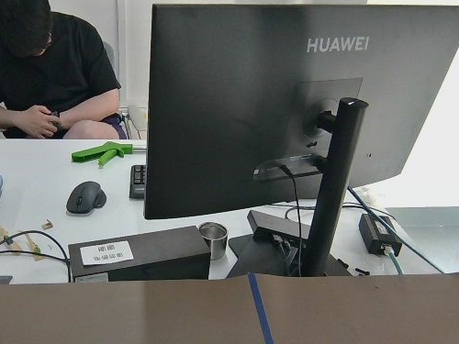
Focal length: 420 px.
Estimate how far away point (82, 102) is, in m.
1.61
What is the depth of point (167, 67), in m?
0.52
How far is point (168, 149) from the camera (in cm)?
59.4
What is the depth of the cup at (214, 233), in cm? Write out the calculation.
True span ≈ 6.7 cm
Endpoints: (209, 222), (223, 255)
Apparent span = √((223 − 209)² + (255 − 222)²) = 36 px
Distance = focal length × true span ÷ apparent span = 420 × 6.7 ÷ 36 = 78.2 cm
